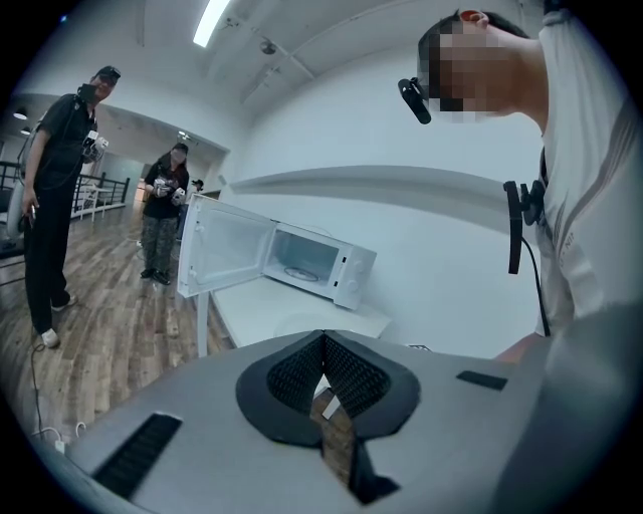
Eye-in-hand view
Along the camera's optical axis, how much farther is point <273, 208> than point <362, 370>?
Close to 1.51 meters.
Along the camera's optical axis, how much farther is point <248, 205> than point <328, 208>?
Close to 0.93 meters.
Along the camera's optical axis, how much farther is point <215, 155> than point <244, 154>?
Close to 0.94 meters.
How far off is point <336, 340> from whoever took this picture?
0.09 meters or so.
